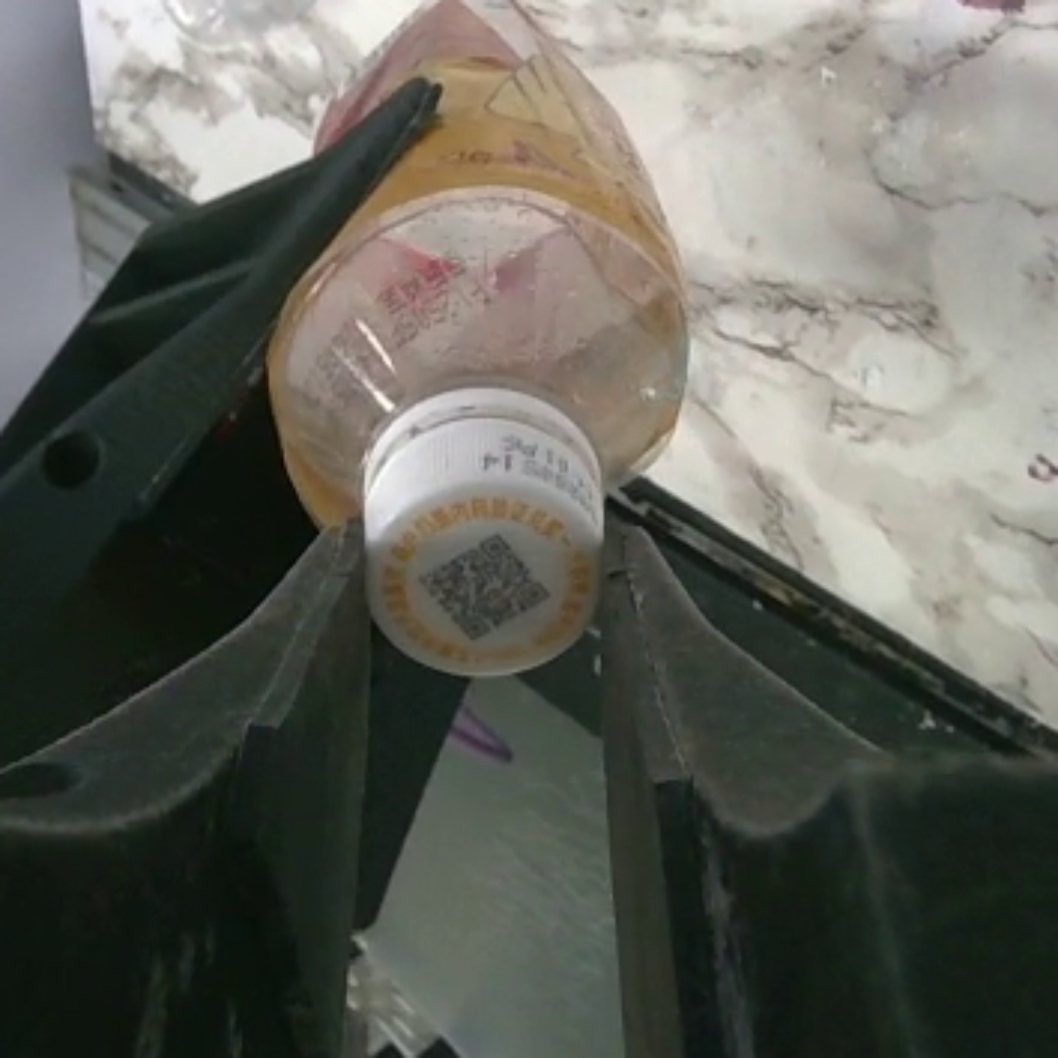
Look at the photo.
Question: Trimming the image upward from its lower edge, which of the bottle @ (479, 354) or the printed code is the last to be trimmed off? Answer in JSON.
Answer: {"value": "the bottle"}

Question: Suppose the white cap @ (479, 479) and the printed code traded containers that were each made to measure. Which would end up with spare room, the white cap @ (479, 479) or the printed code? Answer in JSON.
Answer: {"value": "the printed code"}

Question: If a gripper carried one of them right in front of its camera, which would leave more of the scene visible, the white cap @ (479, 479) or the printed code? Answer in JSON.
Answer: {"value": "the printed code"}

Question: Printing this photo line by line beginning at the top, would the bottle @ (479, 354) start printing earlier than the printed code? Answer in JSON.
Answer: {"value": "yes"}

